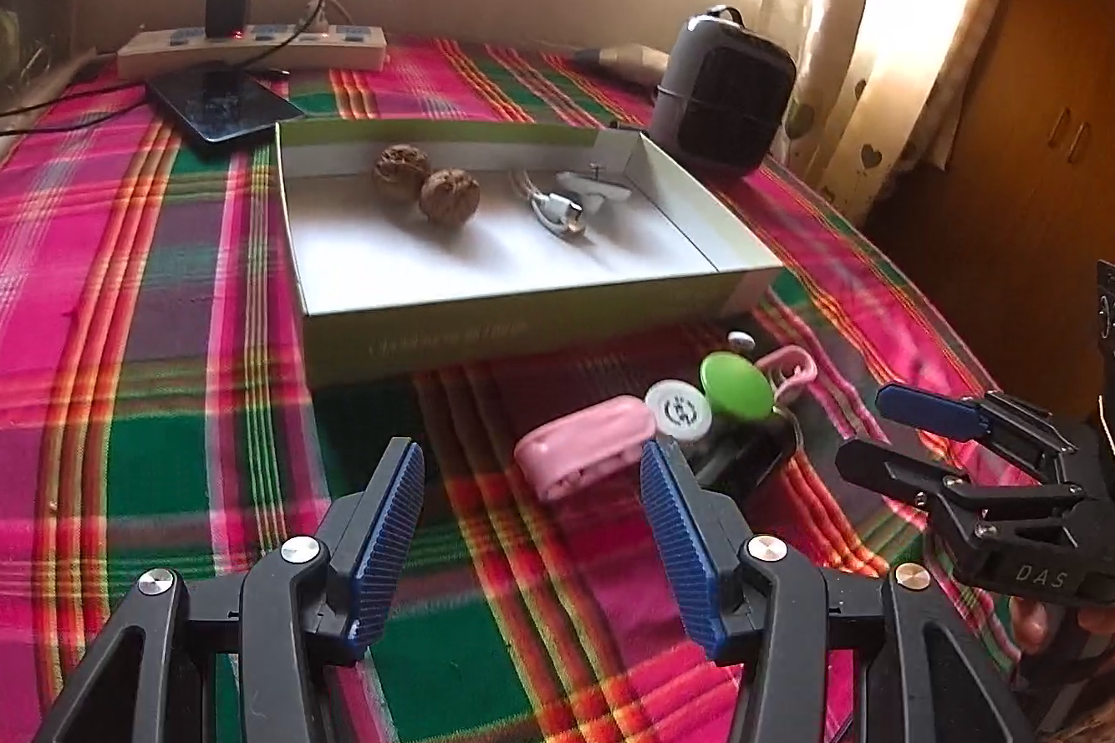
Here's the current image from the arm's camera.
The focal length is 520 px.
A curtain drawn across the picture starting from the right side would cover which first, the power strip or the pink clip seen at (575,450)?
the pink clip

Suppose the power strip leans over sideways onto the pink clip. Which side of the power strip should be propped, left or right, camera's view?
right

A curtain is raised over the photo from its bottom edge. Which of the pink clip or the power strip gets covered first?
the pink clip

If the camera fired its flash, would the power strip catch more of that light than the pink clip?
no

